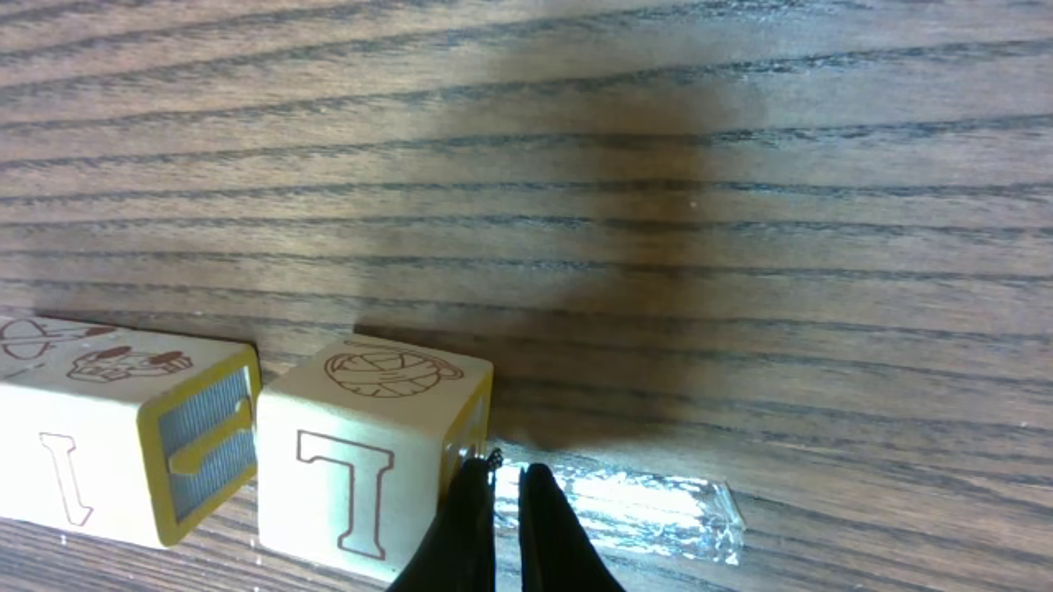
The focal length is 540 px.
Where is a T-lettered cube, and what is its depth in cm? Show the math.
Position in the image: (371, 418)
Opposite edges: (257, 434), (452, 474)
Size in the image = √((452 - 257)² + (474 - 434)²) = 199 px
Actual size ≈ 3.2 cm
Depth = focal length × actual size / size in the image = 540 × 3.2 / 199 = 8.7 cm
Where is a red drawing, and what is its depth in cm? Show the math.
Position in the image: (382, 370)
Opposite edges: (326, 364), (445, 379)
Size in the image = √((445 - 326)² + (379 - 364)²) = 120 px
Actual size ≈ 2.1 cm
Depth = focal length × actual size / size in the image = 540 × 2.1 / 120 = 9.4 cm
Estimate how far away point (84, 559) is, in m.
0.146
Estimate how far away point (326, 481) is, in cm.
8.4
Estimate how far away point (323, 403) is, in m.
0.082
